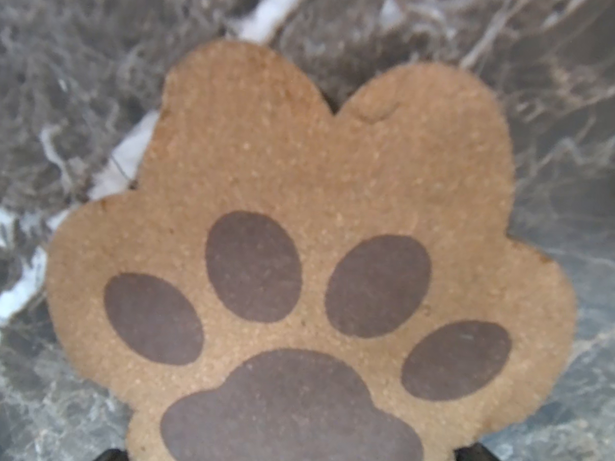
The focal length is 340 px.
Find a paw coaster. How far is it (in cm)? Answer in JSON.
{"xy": [306, 303], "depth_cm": 7.6}
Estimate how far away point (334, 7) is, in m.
0.062
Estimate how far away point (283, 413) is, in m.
0.087
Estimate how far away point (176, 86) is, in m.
0.064
